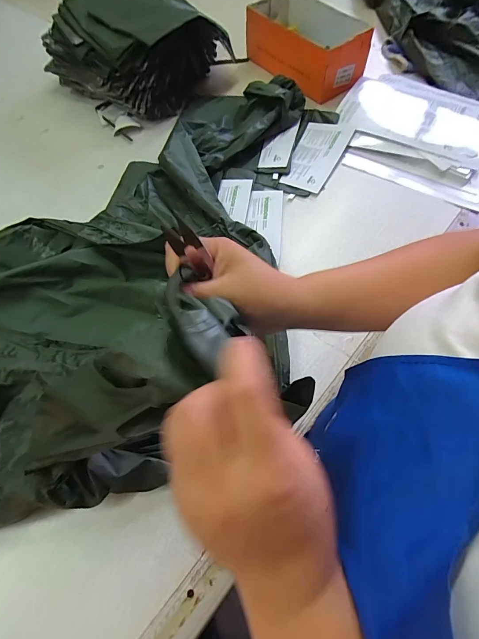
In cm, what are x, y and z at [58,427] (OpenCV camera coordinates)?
(-19.8, 11.7, 35.6)

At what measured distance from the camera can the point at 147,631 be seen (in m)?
0.384

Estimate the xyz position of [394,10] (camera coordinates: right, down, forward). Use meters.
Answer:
(0.467, -0.934, 1.016)

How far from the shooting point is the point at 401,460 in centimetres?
17.5

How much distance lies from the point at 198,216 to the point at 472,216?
1.768ft

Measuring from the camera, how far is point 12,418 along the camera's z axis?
0.484 m

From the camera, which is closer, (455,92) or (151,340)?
(151,340)

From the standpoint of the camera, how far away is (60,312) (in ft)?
1.878

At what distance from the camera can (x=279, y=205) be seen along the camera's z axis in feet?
2.217

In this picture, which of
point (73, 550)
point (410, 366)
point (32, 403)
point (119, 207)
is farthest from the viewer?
point (119, 207)

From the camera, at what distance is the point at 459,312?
196 mm

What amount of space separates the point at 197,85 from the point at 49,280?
0.652 metres

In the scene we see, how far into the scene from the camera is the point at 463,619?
130mm

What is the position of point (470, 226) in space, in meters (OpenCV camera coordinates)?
(0.449, -0.182, 0.659)

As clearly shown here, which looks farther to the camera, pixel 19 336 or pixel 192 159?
pixel 192 159

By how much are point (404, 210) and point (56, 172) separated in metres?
0.777

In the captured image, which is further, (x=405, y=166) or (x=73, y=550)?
(x=405, y=166)

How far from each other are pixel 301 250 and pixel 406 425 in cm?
49.7

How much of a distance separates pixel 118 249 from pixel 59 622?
0.525 meters

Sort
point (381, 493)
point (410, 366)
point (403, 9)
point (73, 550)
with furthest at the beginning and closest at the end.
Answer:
point (403, 9) → point (73, 550) → point (410, 366) → point (381, 493)

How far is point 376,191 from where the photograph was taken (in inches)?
27.65

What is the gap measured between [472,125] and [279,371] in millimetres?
917

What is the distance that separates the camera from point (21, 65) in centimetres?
98.5
